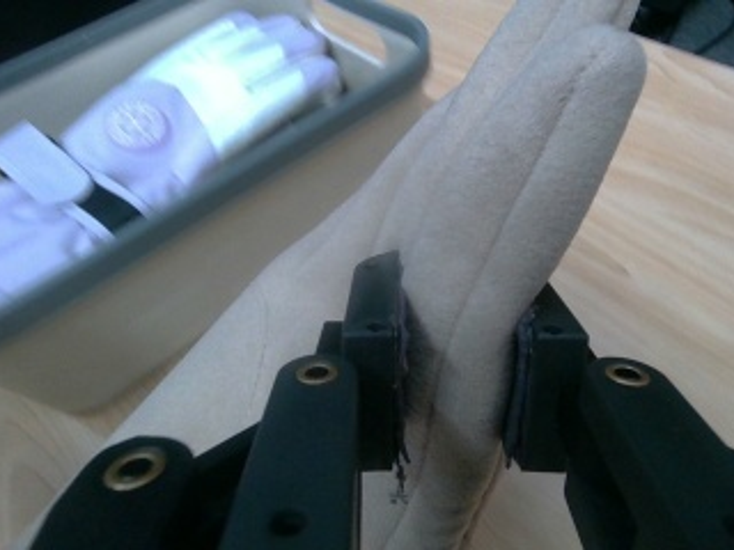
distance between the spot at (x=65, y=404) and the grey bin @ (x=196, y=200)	123 millimetres
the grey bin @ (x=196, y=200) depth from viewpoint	203 millimetres
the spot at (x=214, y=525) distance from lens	64 millimetres
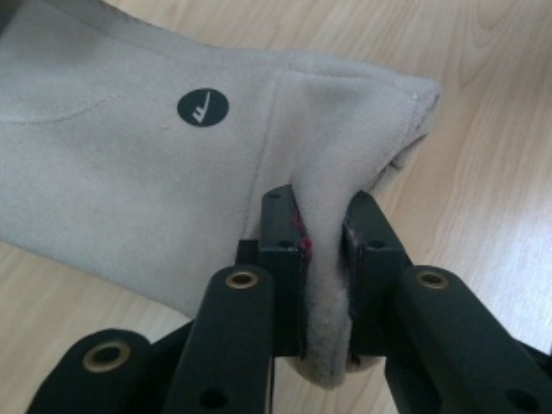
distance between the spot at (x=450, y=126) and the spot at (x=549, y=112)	49 millimetres
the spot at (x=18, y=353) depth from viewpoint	212 millimetres
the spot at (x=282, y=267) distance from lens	77 millimetres
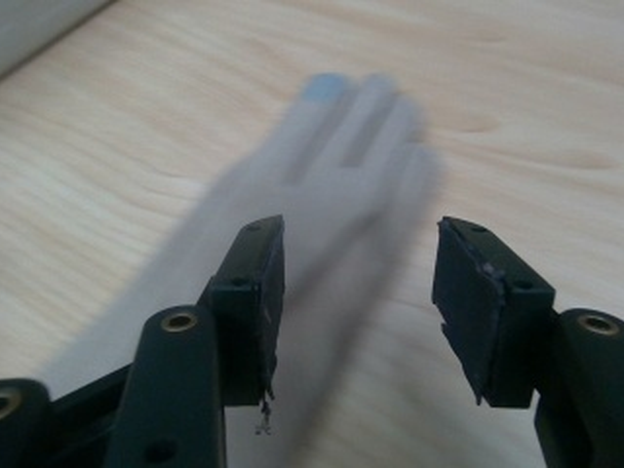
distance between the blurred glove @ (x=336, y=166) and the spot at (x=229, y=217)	51 millimetres
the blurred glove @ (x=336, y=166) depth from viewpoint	185 millimetres
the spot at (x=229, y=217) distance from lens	175 millimetres
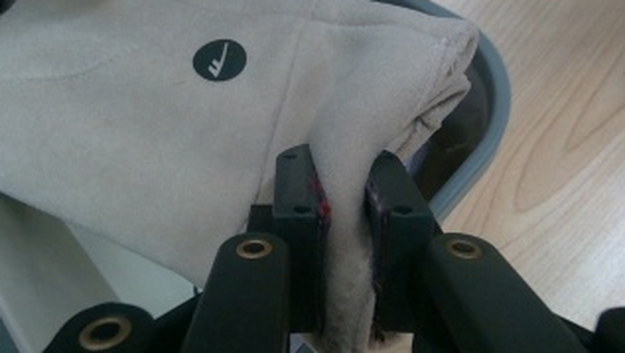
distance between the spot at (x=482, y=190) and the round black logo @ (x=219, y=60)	140 millimetres
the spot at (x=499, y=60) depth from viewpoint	120 millimetres
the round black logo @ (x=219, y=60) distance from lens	142 millimetres
